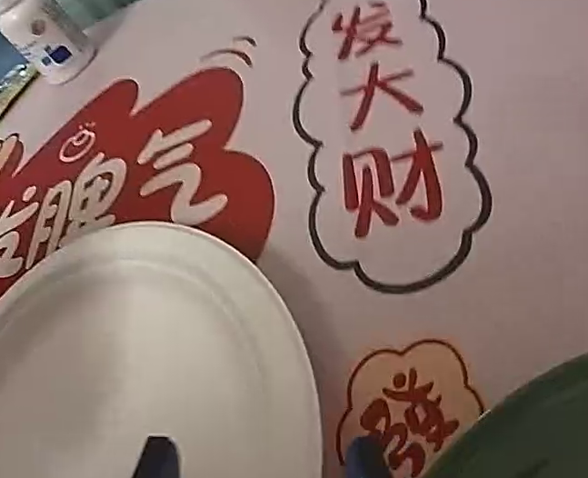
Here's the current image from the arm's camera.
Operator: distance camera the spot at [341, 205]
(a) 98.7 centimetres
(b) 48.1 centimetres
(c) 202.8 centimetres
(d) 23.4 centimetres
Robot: (d)
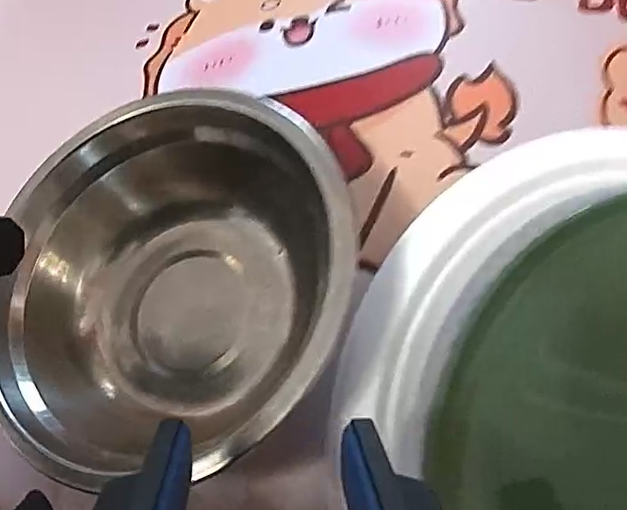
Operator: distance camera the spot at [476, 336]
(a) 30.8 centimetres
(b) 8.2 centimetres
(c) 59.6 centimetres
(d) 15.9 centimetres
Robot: (d)
